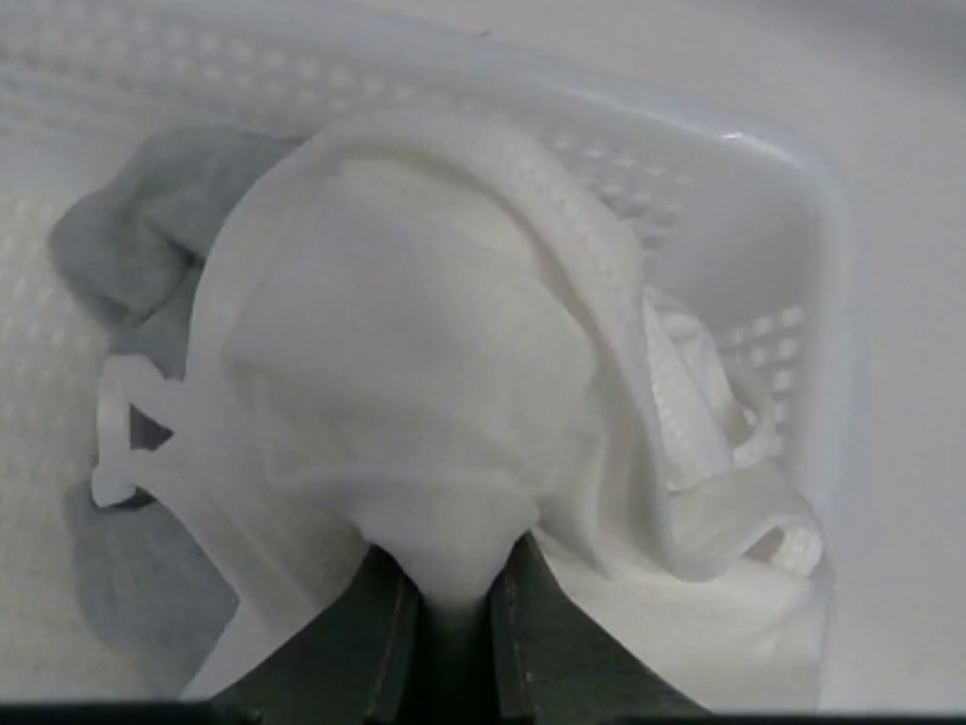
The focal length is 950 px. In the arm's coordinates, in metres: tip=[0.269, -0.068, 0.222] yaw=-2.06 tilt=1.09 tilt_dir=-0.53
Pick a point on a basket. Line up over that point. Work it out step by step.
Basket: pixel (786, 158)
Where the gripper would land: (460, 534)
Error right in the picture: about 0.107 m
Error up in the picture: about 0.125 m
Picture right, in the arm's axes = (cos(yaw), sin(yaw)) = (cos(-2.06), sin(-2.06)) = (-0.470, -0.883)
Picture up, in the arm's axes = (-sin(yaw), cos(yaw)) = (0.883, -0.470)
Move = error right * picture right + error up * picture up = 0.107 * (-0.470, -0.883) + 0.125 * (0.883, -0.470) = (0.060, -0.153) m
New position = tip + move = (0.269, -0.068) + (0.060, -0.153) = (0.329, -0.221) m
Distance to move = sqrt(0.060^2 + (-0.153)^2) = 0.164 m
Already lined up (within 0.02 m)? 0.164 >= 0.02, so no
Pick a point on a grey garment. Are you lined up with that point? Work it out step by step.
Grey garment: pixel (141, 233)
Where the gripper would land: (460, 534)
Error right in the picture: about -0.088 m
Error up in the picture: about 0.101 m
Picture right, in the arm's axes = (cos(yaw), sin(yaw)) = (cos(-2.06), sin(-2.06)) = (-0.470, -0.883)
Picture up, in the arm's axes = (-sin(yaw), cos(yaw)) = (0.883, -0.470)
Move = error right * picture right + error up * picture up = -0.088 * (-0.470, -0.883) + 0.101 * (0.883, -0.470) = (0.131, 0.030) m
New position = tip + move = (0.269, -0.068) + (0.131, 0.030) = (0.400, -0.038) m
Distance to move = sqrt(0.131^2 + 0.030^2) = 0.134 m
Lined up (within 0.02 m)? 0.134 >= 0.02, so no
